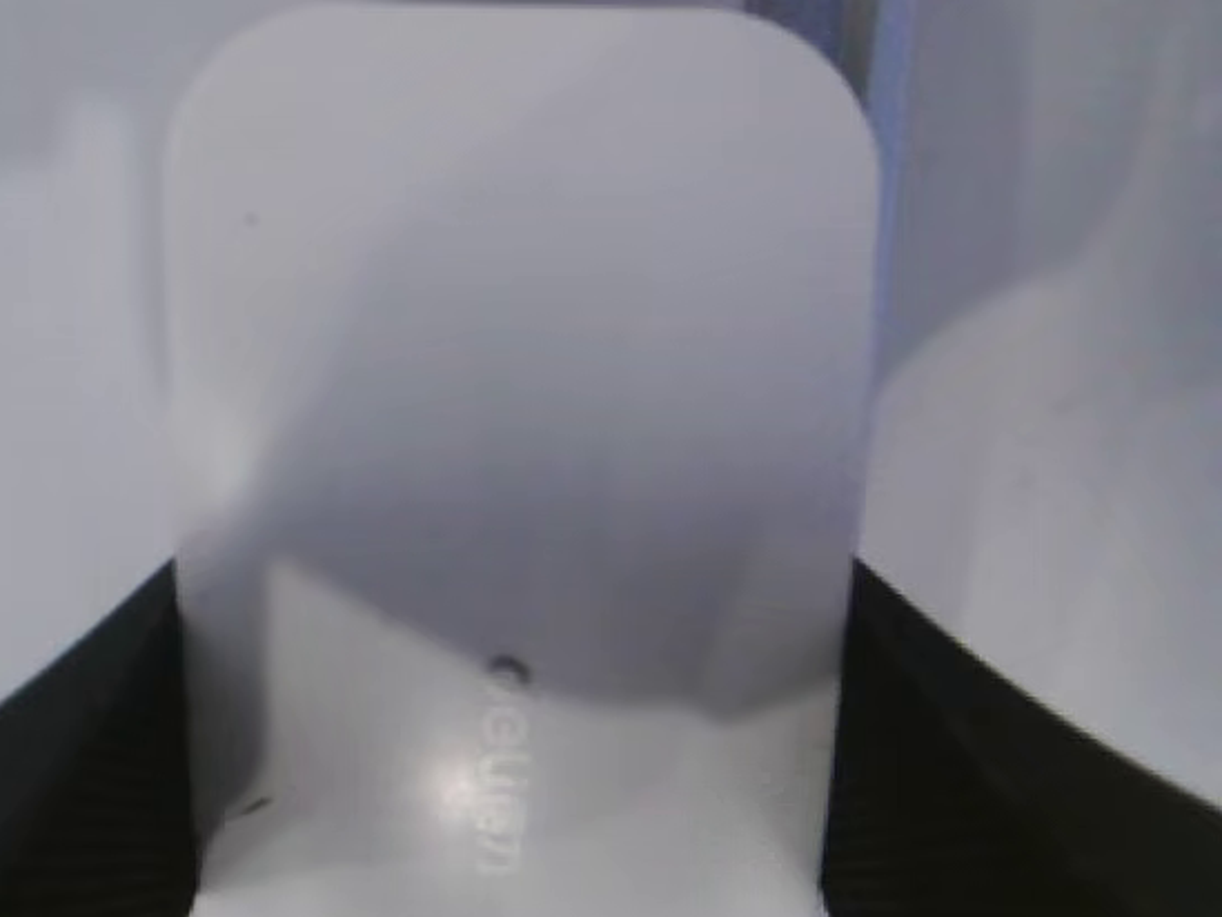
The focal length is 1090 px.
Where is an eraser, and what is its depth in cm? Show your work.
Position in the image: (510, 334)
Edges: (188, 480), (860, 480)
Size in pixels = 860 − 188 = 672 px
Physical size ≈ 5.8 cm
Depth = focal length × physical size / size in pixels = 1090 × 5.8 / 672 = 9.4 cm
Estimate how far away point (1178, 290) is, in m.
0.134
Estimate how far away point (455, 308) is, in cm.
9.2
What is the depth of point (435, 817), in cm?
10.2
